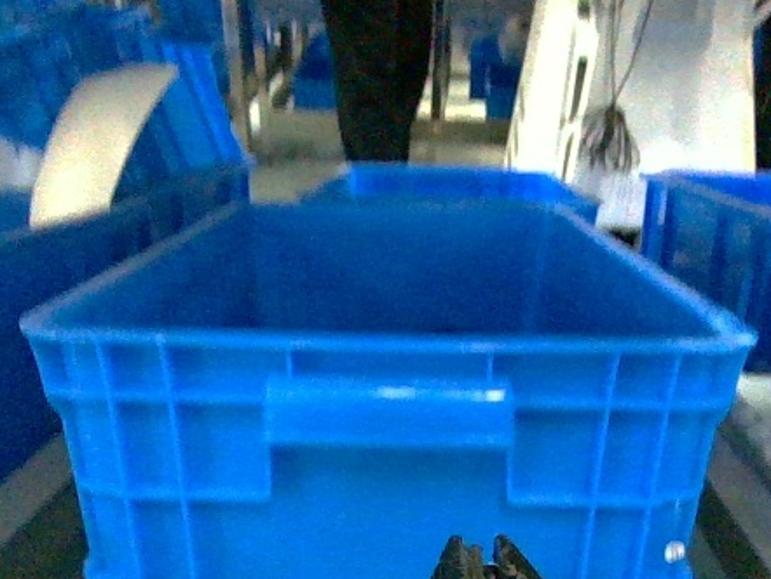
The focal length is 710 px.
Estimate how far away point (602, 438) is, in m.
0.31
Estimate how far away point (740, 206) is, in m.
0.76
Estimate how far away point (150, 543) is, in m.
0.34
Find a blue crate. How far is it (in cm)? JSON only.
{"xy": [288, 424], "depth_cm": 30.0}
